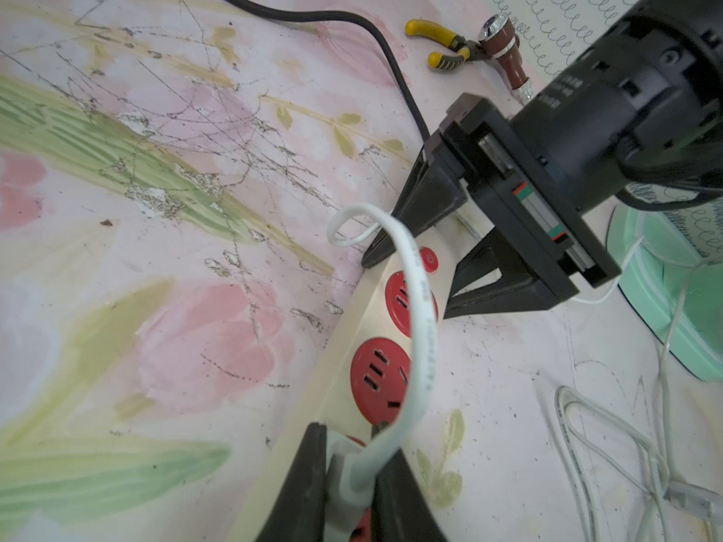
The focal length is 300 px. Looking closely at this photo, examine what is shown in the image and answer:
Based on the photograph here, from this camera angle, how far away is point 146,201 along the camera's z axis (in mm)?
162

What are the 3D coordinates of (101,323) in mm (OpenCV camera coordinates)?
(-120, 23, 134)

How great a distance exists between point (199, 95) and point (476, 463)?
0.290 metres

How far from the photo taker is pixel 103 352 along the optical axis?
13.1 cm

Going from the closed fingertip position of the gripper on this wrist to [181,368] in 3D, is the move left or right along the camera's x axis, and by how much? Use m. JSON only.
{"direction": "left", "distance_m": 0.082}

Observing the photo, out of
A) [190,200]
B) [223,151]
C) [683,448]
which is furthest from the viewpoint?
[683,448]

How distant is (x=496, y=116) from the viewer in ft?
0.422

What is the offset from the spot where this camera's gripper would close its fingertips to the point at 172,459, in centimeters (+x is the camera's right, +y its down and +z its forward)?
(-7.8, 2.7, 3.3)

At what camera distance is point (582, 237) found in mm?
145

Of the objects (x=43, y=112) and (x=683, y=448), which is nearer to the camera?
(x=43, y=112)

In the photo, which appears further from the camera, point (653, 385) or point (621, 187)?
point (653, 385)

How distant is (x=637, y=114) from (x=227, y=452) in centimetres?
22.4

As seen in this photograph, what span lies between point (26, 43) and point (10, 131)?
0.061m

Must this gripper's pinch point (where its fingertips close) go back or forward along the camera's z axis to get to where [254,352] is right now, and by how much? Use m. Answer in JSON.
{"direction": "forward", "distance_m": 0.064}

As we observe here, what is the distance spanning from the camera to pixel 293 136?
226 mm

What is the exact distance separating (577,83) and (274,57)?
22.1 centimetres

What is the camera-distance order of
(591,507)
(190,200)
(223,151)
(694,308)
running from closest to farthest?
(190,200)
(223,151)
(591,507)
(694,308)

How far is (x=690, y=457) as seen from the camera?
0.303 metres

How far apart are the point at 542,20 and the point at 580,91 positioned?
0.505 metres

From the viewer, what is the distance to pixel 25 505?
0.346 feet

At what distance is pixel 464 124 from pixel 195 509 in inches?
7.62

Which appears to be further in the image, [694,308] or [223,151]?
[694,308]

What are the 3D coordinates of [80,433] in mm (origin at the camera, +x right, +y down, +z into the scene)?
(-115, 62, 119)

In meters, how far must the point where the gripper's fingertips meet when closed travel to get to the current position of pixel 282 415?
0.073

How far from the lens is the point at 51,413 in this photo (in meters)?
0.116

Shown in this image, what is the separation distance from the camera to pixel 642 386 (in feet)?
1.018

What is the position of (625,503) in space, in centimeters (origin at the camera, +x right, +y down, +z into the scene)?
(19.7, 16.3, 24.2)
